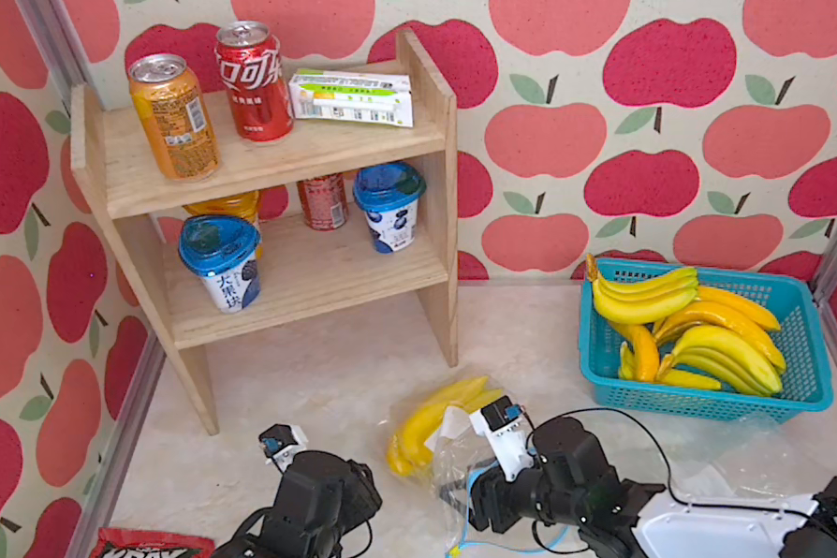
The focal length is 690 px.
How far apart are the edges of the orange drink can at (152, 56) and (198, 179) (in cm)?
12.1
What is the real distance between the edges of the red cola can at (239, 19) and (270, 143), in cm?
12.7
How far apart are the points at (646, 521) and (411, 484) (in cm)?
37.2
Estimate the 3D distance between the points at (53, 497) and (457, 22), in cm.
84.6
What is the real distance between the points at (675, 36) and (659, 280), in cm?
35.6
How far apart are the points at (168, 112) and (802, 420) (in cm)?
92.4
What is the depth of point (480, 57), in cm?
96.3
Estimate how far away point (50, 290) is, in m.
0.91
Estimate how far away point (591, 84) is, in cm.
99.9
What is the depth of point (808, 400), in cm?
98.3
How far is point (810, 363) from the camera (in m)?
1.01
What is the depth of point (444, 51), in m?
0.96
